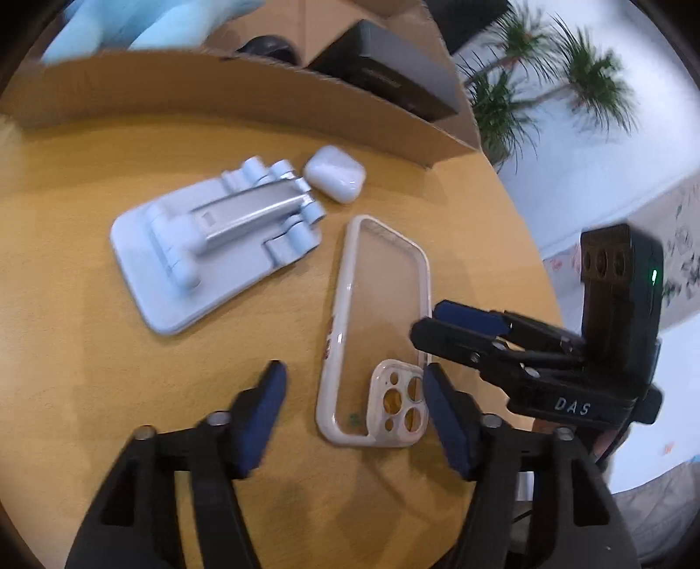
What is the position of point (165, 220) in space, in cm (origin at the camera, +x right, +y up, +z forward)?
(-7.2, 3.0, 8.6)

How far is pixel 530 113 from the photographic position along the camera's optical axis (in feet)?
3.738

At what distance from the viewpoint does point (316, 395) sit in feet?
0.393

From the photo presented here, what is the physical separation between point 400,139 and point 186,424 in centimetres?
24.7

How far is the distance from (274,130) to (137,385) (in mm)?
177

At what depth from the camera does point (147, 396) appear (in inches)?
3.07

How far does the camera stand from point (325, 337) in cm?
13.4

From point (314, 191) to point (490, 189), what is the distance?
441 millimetres

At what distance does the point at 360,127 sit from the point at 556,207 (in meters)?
1.779

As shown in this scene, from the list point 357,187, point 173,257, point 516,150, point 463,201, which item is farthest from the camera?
point 516,150

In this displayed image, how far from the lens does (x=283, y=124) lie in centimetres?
16.8

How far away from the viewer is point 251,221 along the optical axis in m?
0.107

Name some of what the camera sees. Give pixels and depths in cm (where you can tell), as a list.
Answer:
- round wooden table [65, 307]
- clear phone case [376, 323]
- white earbud case [334, 180]: 15.1 cm
- folded white phone stand [210, 249]: 9.8 cm

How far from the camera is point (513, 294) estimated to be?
31.7cm

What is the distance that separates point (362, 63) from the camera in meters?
0.105

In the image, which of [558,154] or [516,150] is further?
[516,150]

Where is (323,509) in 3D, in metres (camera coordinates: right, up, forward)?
(-0.011, -0.100, 0.098)

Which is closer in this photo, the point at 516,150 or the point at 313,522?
the point at 313,522
